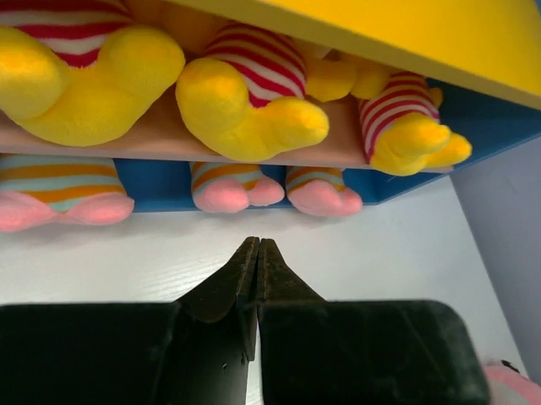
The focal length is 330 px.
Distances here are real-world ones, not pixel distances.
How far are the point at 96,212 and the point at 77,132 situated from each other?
0.101 meters

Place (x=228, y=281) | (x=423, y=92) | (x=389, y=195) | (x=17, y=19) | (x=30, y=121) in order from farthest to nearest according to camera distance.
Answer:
(x=389, y=195)
(x=423, y=92)
(x=30, y=121)
(x=17, y=19)
(x=228, y=281)

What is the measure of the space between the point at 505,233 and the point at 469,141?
13.93 inches

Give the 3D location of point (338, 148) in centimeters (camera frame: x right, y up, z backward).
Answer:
(6.3, 5.7, -31.6)

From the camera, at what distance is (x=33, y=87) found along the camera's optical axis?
0.139 m

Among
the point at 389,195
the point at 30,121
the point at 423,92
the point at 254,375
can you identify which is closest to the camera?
the point at 254,375

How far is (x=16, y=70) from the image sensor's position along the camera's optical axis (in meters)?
0.130

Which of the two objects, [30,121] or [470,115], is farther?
[470,115]

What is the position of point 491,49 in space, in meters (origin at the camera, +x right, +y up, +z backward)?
(0.155, 0.112, -0.231)

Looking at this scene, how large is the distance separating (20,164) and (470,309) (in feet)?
2.153

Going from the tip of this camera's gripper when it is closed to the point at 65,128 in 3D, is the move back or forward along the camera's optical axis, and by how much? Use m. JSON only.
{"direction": "forward", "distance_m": 0.022}

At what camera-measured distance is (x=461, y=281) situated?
58.0cm

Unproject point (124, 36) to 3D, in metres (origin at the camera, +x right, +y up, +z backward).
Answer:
(-0.070, 0.080, -0.154)

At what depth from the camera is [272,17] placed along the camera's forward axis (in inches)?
5.29

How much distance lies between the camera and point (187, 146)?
0.238m

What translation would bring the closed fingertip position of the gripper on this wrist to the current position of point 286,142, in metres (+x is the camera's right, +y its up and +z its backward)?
(0.014, 0.058, -0.061)

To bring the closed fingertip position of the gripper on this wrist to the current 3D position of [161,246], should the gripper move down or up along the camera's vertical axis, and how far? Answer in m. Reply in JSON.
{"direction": "down", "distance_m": 0.025}

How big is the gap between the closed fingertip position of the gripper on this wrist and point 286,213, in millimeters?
290

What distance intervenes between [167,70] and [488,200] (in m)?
0.700

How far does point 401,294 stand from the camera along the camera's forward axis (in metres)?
0.497

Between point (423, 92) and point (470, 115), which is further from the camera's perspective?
point (470, 115)

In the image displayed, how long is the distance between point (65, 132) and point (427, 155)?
0.285m

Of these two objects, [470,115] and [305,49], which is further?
[470,115]

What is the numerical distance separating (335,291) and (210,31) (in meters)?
0.344

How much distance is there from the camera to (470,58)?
0.683ft

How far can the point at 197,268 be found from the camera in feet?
1.172

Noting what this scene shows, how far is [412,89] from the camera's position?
0.288 metres
